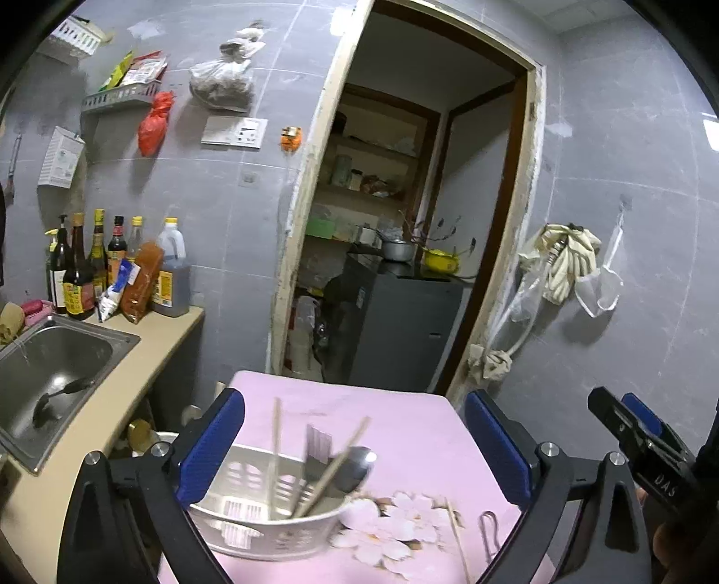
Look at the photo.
Q1. Which one is deeper in the image, the spot at pixel (512, 171) or the spot at pixel (311, 80)?
A1. The spot at pixel (512, 171).

Q2. Which one is closer to the lens, the spot at pixel (220, 172) or the spot at pixel (222, 493), in this image?
A2. The spot at pixel (222, 493).

Q3. For this image, is the camera closer to the spot at pixel (422, 219) or not, when compared with the spot at pixel (224, 270)?
A3. Nope.

